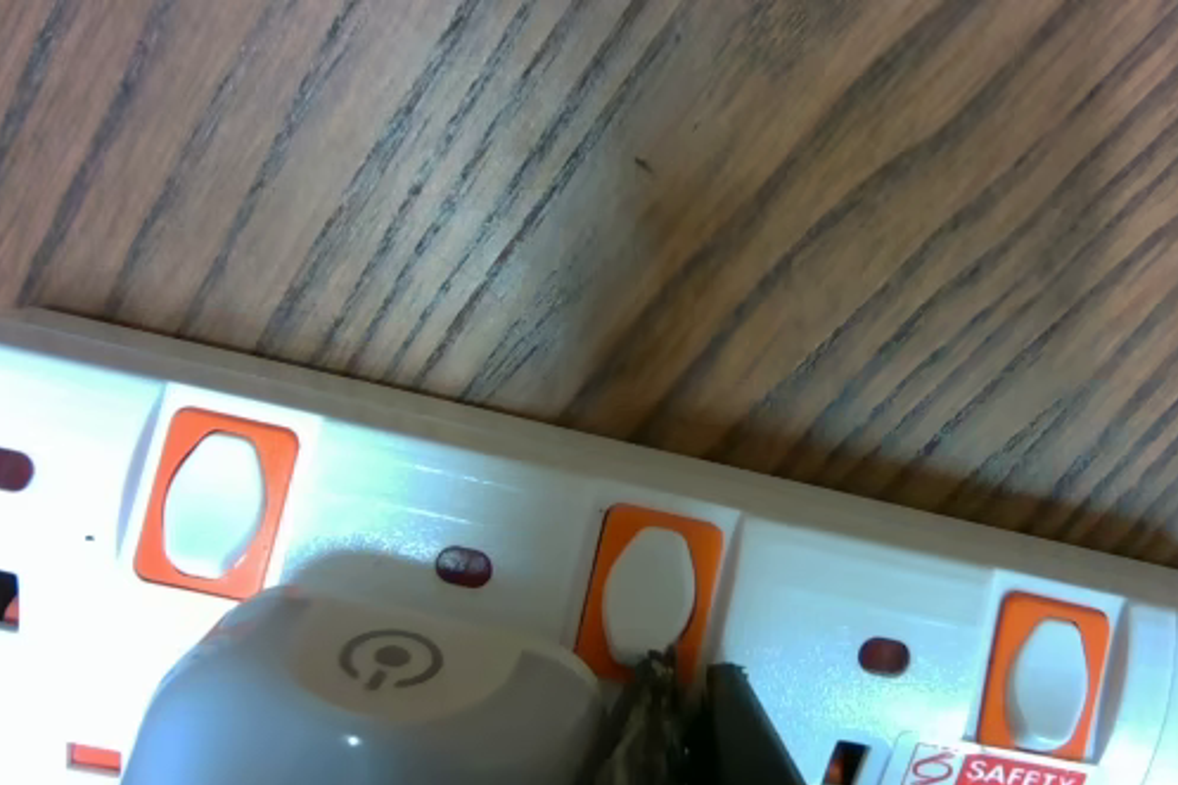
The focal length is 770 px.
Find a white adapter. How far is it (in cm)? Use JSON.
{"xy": [356, 710], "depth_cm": 7.0}
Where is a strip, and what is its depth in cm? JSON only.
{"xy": [899, 591], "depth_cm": 10.1}
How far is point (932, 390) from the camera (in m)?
0.115
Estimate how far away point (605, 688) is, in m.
0.096
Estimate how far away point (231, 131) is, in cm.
10.3
